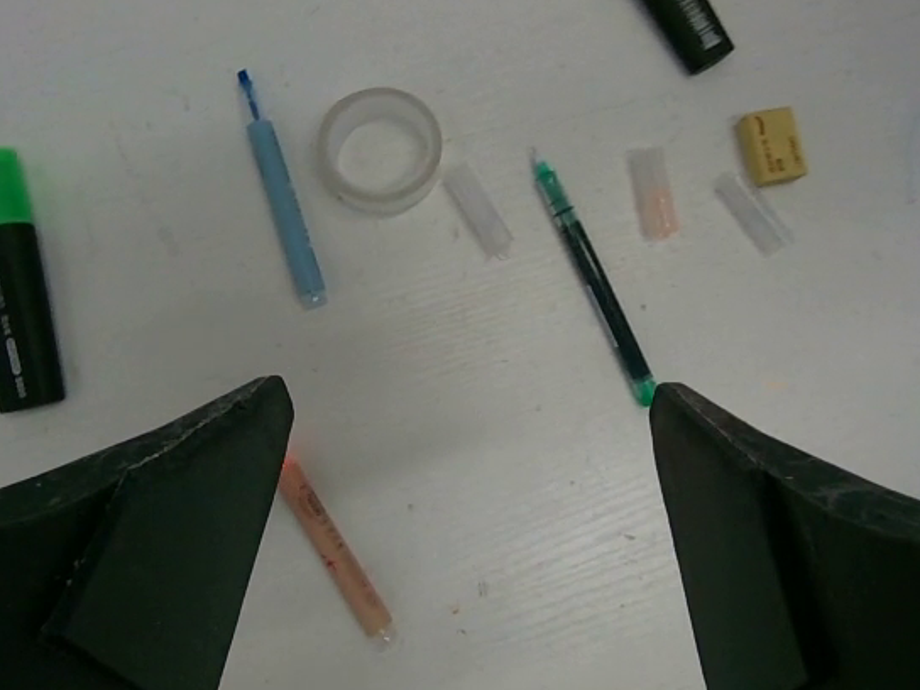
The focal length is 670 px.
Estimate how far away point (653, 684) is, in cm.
27.9
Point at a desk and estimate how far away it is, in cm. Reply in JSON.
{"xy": [521, 621], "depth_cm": 27.6}
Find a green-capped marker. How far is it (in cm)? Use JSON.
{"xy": [9, 303], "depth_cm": 25.7}
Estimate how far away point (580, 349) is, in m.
0.290
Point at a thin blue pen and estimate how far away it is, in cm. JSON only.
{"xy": [281, 188], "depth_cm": 27.7}
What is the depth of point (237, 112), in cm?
28.6
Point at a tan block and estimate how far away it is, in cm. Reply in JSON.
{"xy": [766, 142], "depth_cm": 29.6}
